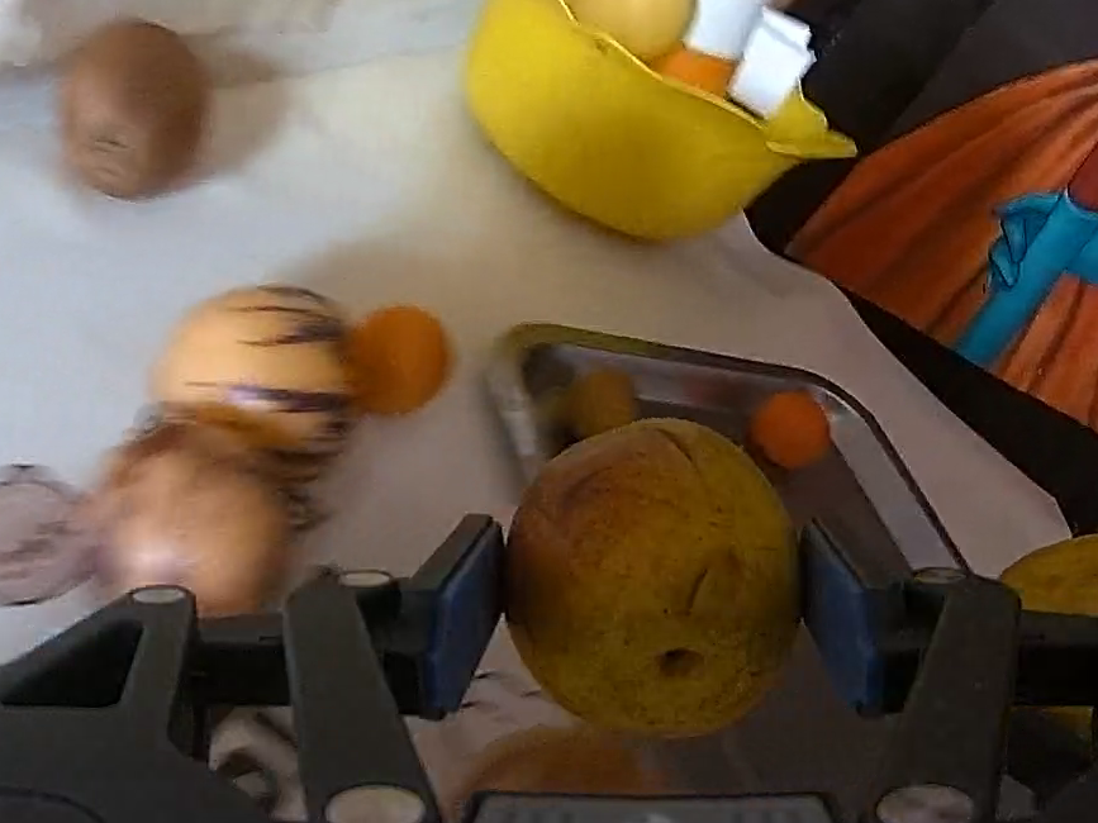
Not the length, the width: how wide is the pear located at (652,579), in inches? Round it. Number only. 2
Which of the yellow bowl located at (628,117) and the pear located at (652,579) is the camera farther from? yellow bowl
